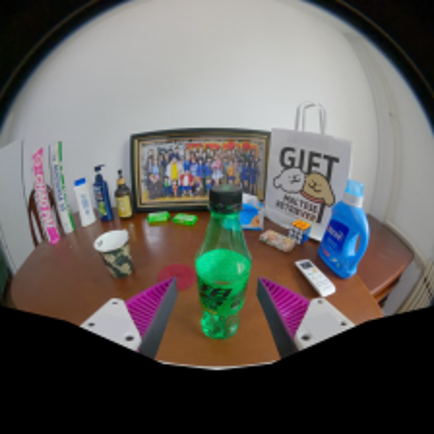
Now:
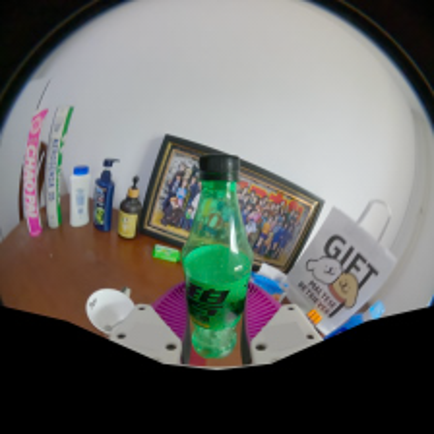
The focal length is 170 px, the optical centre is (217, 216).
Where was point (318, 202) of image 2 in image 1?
[267, 135]
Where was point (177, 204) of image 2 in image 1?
[155, 179]
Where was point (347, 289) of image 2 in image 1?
[319, 188]
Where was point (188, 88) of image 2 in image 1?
[136, 99]
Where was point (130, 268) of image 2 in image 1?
[131, 232]
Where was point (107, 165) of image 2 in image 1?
[97, 170]
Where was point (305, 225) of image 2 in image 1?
[264, 157]
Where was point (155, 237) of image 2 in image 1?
[148, 210]
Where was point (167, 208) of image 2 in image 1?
[150, 185]
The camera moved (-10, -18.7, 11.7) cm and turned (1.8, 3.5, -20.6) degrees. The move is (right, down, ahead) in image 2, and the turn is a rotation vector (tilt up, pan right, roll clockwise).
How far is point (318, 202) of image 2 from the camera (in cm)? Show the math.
Same point in image 1: (267, 135)
Lens distortion: too large to triangulate
Depth by eye ~ 55.5 cm
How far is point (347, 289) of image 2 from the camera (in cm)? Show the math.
Same point in image 1: (319, 188)
Lens distortion: too large to triangulate
Depth by eye ~ 36.1 cm
